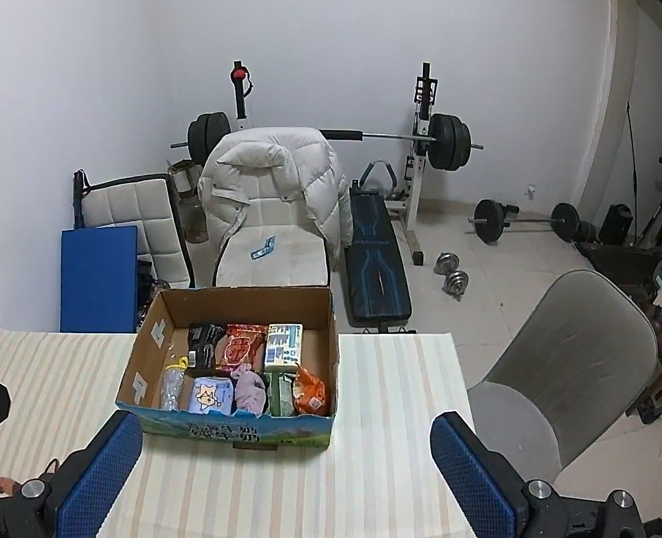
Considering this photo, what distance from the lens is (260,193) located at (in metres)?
1.442

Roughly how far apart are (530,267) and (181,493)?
2.298 meters

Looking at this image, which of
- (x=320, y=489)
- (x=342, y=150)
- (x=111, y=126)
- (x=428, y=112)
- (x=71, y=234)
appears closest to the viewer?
(x=320, y=489)

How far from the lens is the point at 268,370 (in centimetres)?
57.6

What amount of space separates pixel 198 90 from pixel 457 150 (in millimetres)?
1527

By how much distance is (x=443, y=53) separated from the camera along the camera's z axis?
1.750 meters

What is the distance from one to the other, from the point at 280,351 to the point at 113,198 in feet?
3.080

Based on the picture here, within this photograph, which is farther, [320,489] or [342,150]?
[342,150]

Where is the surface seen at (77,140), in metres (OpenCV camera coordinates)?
(-0.941, -0.540, 1.018)

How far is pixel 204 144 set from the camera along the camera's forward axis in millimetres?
1647

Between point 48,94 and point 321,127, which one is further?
point 321,127

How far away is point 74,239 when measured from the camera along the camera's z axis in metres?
0.998

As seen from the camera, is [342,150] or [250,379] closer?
[250,379]

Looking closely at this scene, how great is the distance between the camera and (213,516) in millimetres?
410

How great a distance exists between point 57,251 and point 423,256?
1.861 metres

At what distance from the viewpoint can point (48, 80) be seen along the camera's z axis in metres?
0.779

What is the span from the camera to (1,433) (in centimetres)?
43.3

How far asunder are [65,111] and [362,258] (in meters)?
1.510

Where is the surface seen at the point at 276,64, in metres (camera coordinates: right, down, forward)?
(-0.276, -1.217, 1.785)

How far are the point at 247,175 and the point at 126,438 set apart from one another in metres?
1.403

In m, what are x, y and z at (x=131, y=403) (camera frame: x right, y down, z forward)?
(-0.329, 0.219, 0.479)

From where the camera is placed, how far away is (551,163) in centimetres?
215.3

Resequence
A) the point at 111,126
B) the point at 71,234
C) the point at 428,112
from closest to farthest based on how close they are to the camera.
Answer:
the point at 71,234
the point at 111,126
the point at 428,112
